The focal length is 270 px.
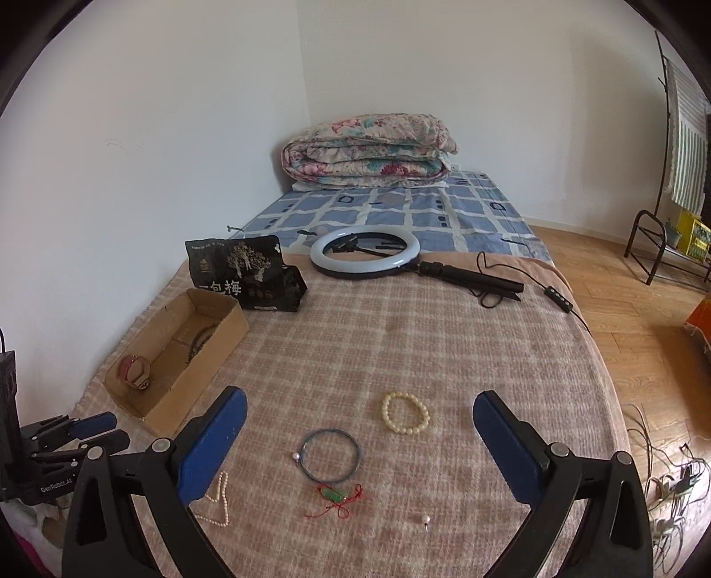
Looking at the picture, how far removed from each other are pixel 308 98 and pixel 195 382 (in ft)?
5.307

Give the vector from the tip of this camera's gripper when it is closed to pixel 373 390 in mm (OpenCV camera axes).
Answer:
(19, 71, 221)

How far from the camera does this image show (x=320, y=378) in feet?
1.222

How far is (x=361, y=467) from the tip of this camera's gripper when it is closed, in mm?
198

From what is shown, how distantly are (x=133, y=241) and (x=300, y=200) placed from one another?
73.2 cm

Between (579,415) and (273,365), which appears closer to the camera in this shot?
(579,415)

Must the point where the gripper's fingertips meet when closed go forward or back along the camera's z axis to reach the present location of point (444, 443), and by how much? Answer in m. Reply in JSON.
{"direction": "forward", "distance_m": 0.151}

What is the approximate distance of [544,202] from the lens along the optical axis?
1.340 meters

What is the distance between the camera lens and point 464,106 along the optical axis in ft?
3.678

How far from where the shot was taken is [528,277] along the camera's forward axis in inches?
19.77

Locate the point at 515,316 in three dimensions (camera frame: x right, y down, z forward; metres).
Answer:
(0.276, 0.013, 0.422)

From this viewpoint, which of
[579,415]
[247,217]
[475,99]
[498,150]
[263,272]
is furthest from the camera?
[498,150]

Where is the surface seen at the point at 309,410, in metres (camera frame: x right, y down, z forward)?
(-0.062, 0.131, 0.333)

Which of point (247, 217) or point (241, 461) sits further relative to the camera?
point (247, 217)

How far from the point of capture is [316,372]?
38.1cm

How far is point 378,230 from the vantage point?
27.77 inches

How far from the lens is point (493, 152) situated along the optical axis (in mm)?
1251

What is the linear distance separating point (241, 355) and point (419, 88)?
1.553 m

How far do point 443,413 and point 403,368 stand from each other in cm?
8.7

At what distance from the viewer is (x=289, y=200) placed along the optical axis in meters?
1.105

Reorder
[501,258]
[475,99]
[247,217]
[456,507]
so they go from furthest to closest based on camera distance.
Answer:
[475,99] → [247,217] → [501,258] → [456,507]

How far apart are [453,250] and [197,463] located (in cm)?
66.9

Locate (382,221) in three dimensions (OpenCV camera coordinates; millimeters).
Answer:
(77, -271, 816)

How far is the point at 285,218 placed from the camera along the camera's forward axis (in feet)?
3.054

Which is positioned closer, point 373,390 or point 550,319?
point 373,390

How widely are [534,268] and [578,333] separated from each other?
21.3 cm

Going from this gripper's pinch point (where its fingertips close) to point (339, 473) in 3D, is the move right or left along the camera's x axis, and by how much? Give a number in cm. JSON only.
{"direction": "left", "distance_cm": 2.1}
